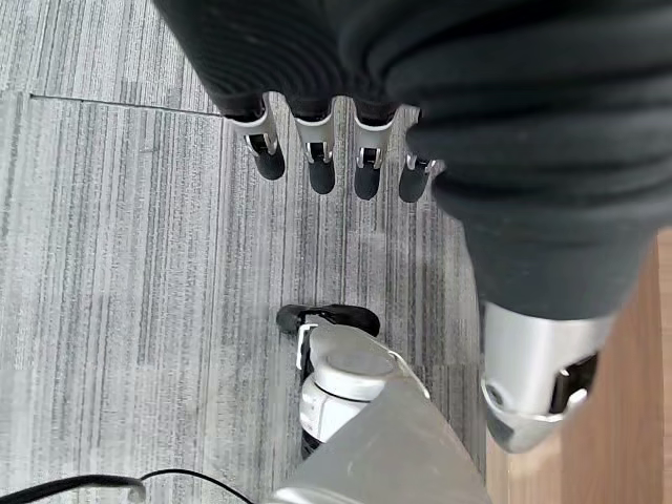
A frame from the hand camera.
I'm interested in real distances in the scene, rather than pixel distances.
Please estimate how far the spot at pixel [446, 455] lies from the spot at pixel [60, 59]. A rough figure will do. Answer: 0.80 m
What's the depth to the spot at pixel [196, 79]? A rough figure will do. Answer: 0.59 m
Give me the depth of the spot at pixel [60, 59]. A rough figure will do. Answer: 0.56 m
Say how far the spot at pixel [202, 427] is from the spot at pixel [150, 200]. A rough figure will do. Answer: 0.39 m
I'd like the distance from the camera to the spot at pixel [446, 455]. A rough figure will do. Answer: 0.18 m
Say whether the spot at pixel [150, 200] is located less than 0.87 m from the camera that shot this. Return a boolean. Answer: True
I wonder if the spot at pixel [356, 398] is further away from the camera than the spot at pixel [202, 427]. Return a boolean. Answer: False
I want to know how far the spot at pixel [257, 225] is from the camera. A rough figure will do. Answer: 0.59 m
